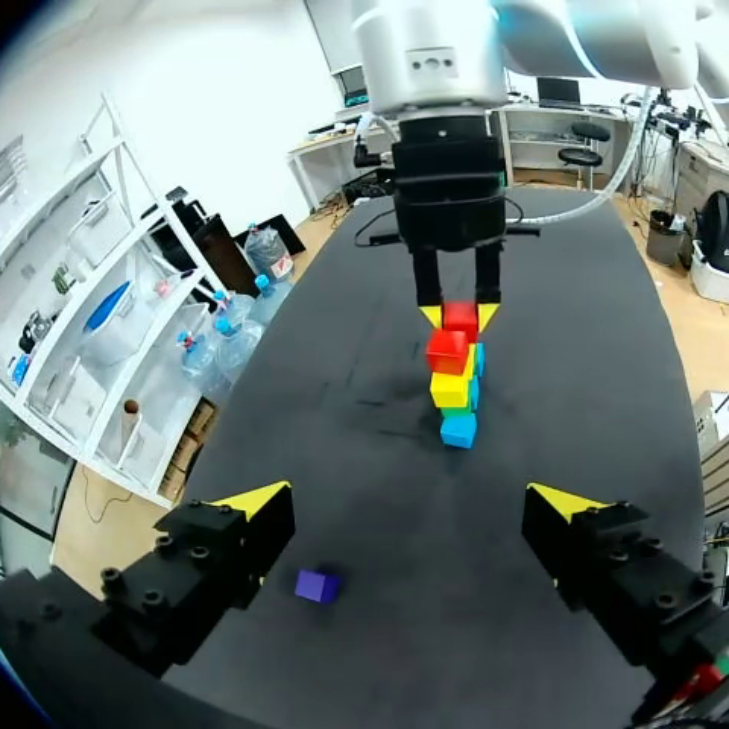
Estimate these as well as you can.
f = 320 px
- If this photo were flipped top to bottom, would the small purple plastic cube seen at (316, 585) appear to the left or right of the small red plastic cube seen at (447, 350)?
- Left.
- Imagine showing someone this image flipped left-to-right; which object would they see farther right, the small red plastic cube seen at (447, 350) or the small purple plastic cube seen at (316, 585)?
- The small purple plastic cube.
